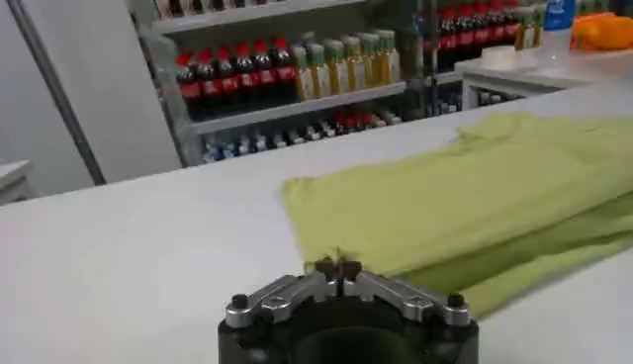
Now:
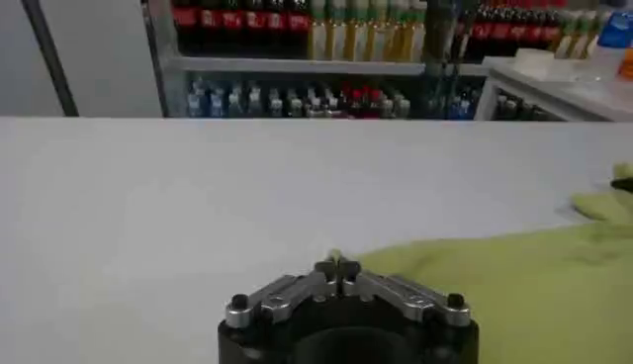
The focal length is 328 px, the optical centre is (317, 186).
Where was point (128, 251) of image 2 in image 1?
[184, 252]
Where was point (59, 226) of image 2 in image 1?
[133, 247]
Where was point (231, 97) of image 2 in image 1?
[241, 148]
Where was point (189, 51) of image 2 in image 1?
[199, 119]
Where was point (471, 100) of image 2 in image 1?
[457, 104]
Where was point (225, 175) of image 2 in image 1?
[244, 195]
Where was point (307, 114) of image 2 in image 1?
hidden
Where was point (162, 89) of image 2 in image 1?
[182, 154]
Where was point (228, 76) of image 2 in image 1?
[236, 132]
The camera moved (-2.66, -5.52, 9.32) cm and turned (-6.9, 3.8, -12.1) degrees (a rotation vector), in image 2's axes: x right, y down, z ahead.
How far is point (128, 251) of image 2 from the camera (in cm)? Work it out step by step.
In image 1: (184, 252)
Lens distortion: small
With the camera's turn undone = (184, 252) rotated by (6.9, -3.8, 12.1) degrees = (153, 181)
Shift in y = 181 - 251 = -70 px
Pixels from centre = 181 - 186 = -5 px
Depth = (focal length * move down - pixels from centre * move ahead) / shift = (328 * (-5.52) - (-5) * 9.32) / (-70) = (-1810.56 - (-46.6)) / (-70) = -1763.96 / (-70) = 25.2 cm
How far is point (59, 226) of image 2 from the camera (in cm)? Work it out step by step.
In image 1: (133, 247)
Lens distortion: small
With the camera's turn undone = (133, 247) rotated by (6.9, -3.8, 12.1) degrees = (100, 165)
Shift in y = 165 - 226 = -61 px
Pixels from centre = 165 - 186 = -21 px
Depth = (focal length * move down - pixels from centre * move ahead) / shift = (328 * (-5.52) - (-21) * 9.32) / (-61) = (-1810.56 - (-195.72)) / (-61) = -1614.84 / (-61) = 26.5 cm
